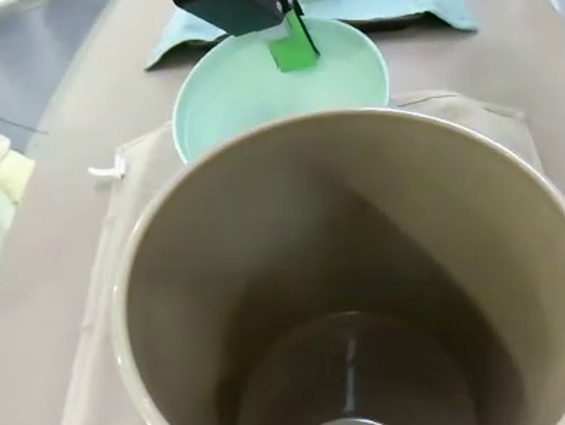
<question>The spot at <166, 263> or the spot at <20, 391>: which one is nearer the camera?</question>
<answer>the spot at <166, 263></answer>
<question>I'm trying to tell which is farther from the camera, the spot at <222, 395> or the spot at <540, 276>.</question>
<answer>the spot at <222, 395></answer>
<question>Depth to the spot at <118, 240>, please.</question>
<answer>around 41.9 cm</answer>
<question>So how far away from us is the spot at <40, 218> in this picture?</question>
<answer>around 45.7 cm</answer>
